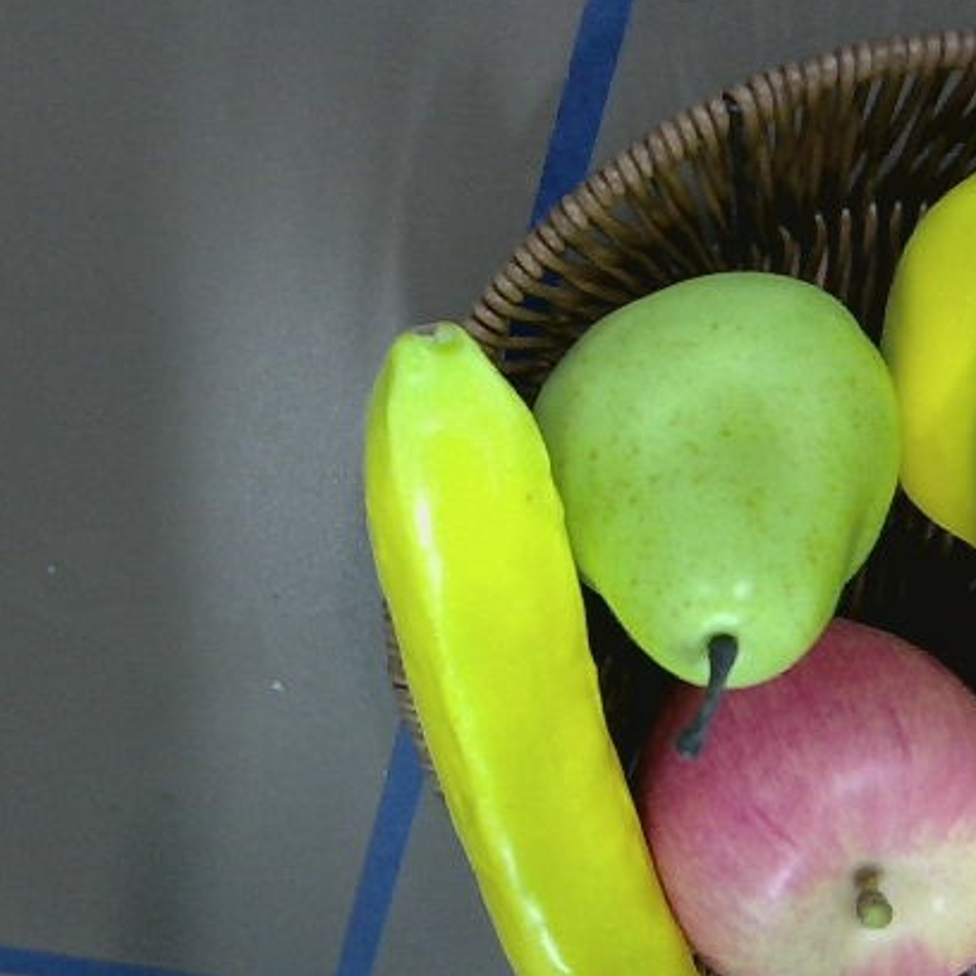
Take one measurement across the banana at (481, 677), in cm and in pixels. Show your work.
True span ≈ 3.6 cm
Edge pixels: (407, 699), (588, 646)
Span in the image = √((588 - 407)² + (699 - 646)²) = 189 px
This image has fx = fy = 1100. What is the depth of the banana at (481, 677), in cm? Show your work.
Distance = focal length · true span / span in the image = 1100 · 3.6 / 189 = 21.0 cm
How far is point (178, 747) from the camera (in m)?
0.291
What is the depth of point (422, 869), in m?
0.306
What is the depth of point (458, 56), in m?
0.237
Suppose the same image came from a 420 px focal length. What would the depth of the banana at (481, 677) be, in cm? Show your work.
Distance = focal length · true span / span in the image = 420 · 3.6 / 189 = 8.0 cm
